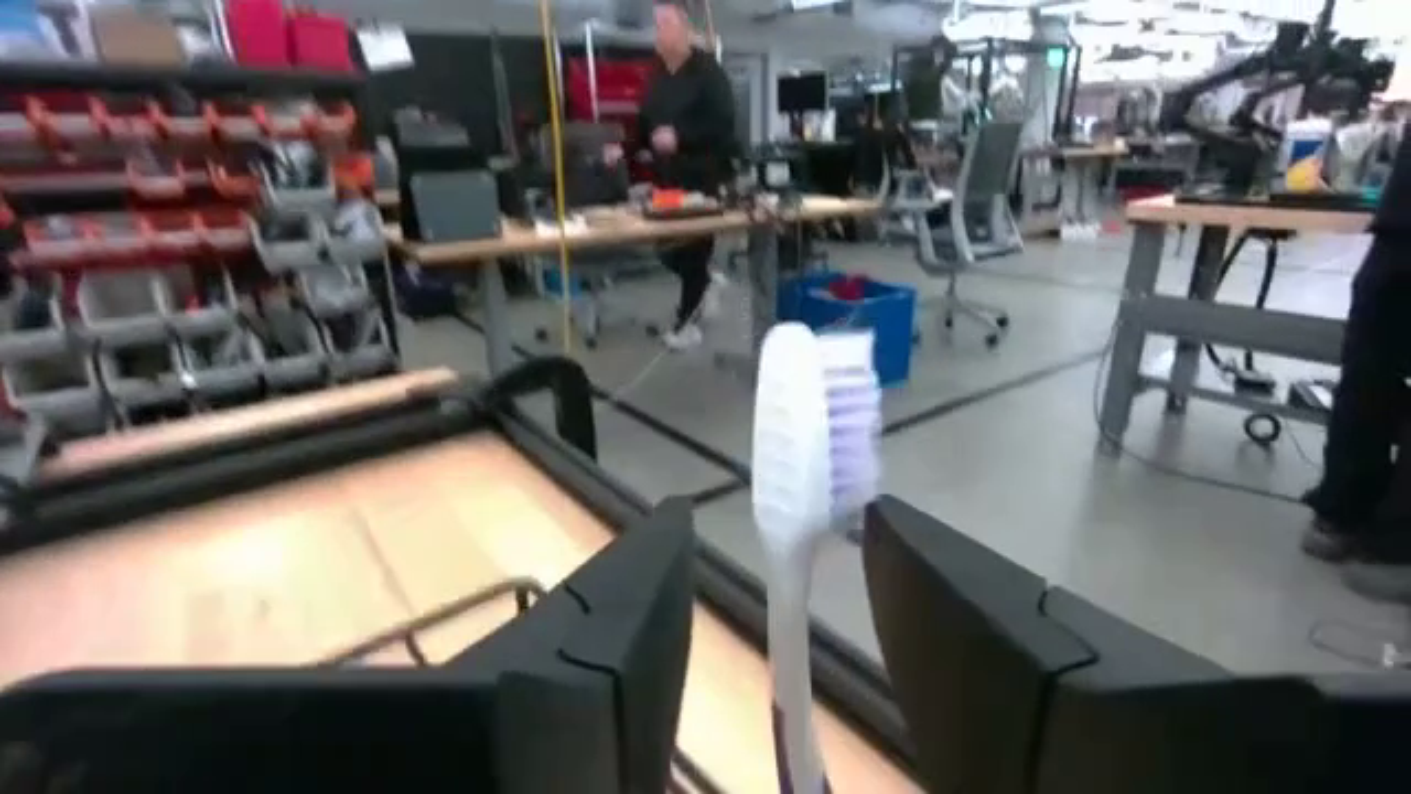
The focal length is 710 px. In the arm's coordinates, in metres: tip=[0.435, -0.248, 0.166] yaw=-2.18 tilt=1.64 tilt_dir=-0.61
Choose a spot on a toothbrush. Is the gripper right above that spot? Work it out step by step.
Toothbrush: at (796, 442)
Where the gripper would land: (778, 538)
Gap right in the image ~ 0.004 m
Gap up in the image ~ 0.008 m
Image right, in the arm's axes = (cos(yaw), sin(yaw)) = (cos(-2.18), sin(-2.18)) = (-0.572, -0.820)
Image up, in the arm's axes = (-sin(yaw), cos(yaw)) = (0.820, -0.572)
Move = gap right * image right + gap up * image up = 0.004 * (-0.572, -0.820) + 0.008 * (0.820, -0.572) = (0.004, -0.008) m
New position = tip + move = (0.435, -0.248) + (0.004, -0.008) = (0.439, -0.256) m
Distance to move = sqrt(0.004**2 + (-0.008)**2) = 0.009 m
Lined up (within 0.02 m)? 0.009 < 0.02, so yes
